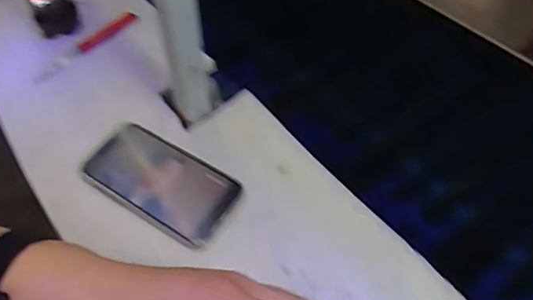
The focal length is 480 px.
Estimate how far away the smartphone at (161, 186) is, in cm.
48.4
